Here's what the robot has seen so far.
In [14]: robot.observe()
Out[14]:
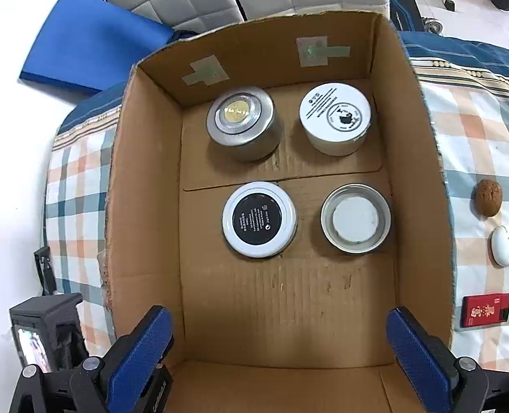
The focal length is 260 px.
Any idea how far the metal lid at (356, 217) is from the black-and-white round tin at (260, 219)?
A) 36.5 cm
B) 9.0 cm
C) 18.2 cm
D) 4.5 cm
B)
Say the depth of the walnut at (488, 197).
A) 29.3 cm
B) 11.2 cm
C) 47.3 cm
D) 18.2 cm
D)
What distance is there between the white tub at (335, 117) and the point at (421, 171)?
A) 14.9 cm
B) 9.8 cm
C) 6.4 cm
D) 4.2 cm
B)
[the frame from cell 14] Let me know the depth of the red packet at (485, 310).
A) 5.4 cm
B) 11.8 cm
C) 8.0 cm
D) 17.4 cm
D)
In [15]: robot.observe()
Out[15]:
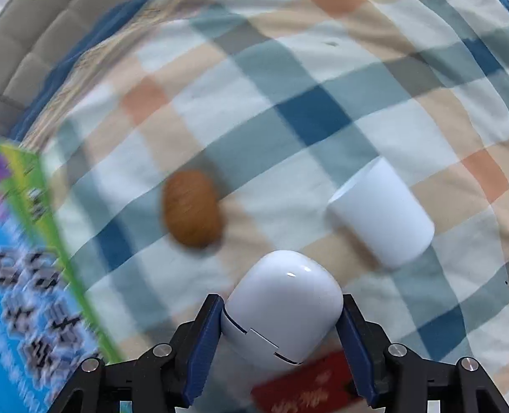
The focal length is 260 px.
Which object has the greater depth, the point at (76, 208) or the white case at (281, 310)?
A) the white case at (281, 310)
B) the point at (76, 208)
B)
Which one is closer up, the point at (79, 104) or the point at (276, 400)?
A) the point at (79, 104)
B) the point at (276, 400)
B)
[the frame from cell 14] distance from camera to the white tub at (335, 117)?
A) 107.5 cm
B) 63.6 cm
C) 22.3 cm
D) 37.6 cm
C)
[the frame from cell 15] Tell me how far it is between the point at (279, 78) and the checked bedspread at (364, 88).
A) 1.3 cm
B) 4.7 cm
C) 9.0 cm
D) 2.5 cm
B)
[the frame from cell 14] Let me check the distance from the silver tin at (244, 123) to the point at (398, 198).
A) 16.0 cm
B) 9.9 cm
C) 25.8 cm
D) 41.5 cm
A)
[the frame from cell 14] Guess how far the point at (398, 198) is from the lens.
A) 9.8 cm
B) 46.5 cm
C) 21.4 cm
C)
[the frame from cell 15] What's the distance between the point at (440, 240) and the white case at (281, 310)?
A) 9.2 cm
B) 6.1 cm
A)
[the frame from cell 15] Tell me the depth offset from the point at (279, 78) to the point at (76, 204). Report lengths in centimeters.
2.7 cm.
